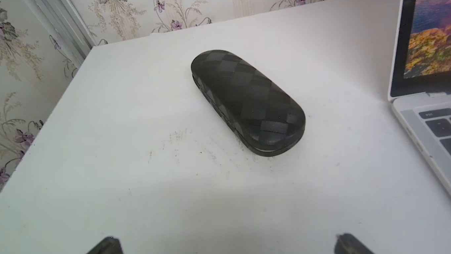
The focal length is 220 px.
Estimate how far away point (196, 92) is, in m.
0.289
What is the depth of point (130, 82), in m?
0.330
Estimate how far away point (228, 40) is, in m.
0.352
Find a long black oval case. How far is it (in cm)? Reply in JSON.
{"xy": [260, 112], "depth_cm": 20.0}
